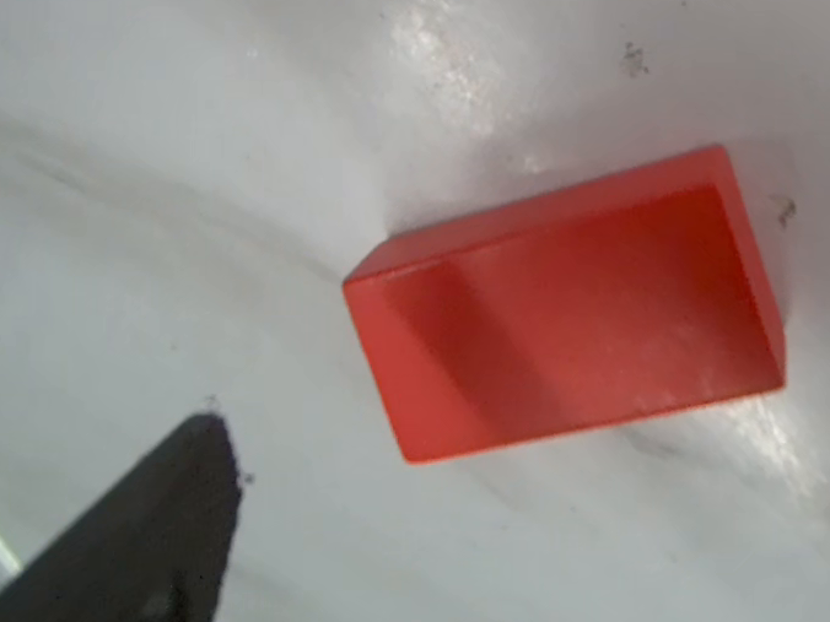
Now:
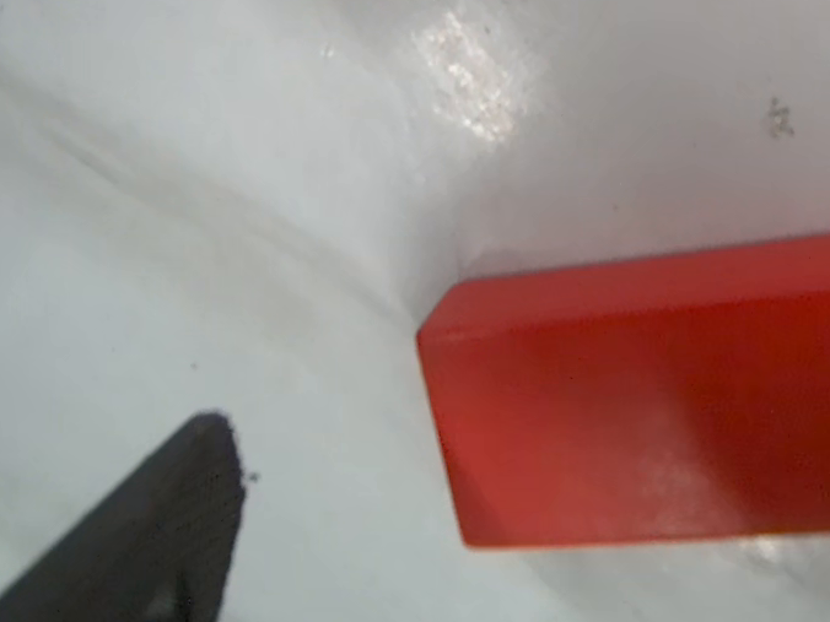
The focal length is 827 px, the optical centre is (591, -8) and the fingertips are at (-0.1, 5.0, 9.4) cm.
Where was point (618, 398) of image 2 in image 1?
[519, 315]
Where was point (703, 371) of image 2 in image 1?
[583, 280]
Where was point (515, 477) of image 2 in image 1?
[441, 395]
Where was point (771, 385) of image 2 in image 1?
[639, 285]
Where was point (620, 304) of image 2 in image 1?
[509, 234]
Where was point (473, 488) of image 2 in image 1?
[406, 410]
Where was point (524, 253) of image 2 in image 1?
[438, 206]
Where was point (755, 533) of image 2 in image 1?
[648, 415]
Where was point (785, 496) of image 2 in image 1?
[669, 381]
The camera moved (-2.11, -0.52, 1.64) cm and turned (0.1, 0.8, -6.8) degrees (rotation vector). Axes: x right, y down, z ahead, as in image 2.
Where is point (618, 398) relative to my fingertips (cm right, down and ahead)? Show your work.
In image 1: (519, 315)
Lens distortion: small
Without the rotation = (519, 315) rotated by (-0.1, -0.8, 6.8) degrees = (469, 306)
Shift in x = 469 − 618 = -149 px
Pixels from centre = 469 − 591 = -122 px
Depth = (focal length × move right − pixels from centre × move ahead) / shift = (827 × (-2.11) − (-122) × 1.64) / (-149) = (-1744.97 − (-200.08)) / (-149) = -1544.89 / (-149) = 10.4 cm
Right of the camera ≈ 0.3 cm
Down from the camera ≈ 4.7 cm
Offset = (right, down, depth) − fingertips = (0.3, 4.7, 10.4) − (-0.1, 5.0, 9.4) = (0.4, -0.3, 1.0) cm
If I closed now, would that point be between the fingertips? maybe
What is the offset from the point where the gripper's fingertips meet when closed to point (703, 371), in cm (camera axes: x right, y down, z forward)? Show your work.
In image 1: (583, 280)
Lens distortion: small
Without the rotation = (583, 280) rotated by (-0.1, -0.8, 6.8) degrees = (537, 278)
Shift in x = 537 − 703 = -166 px
Pixels from centre = 537 − 591 = -54 px
Depth = (focal length × move right − pixels from centre × move ahead) / shift = (827 × (-2.11) − (-54) × 1.64) / (-166) = (-1744.97 − (-88.56)) / (-166) = -1656.41 / (-166) = 10.0 cm
Right of the camera ≈ 1.4 cm
Down from the camera ≈ 4.3 cm
Offset = (right, down, depth) − fingertips = (1.4, 4.3, 10.0) − (-0.1, 5.0, 9.4) = (1.5, -0.7, 0.6) cm
If I closed now, would that point be between the fingertips? maybe
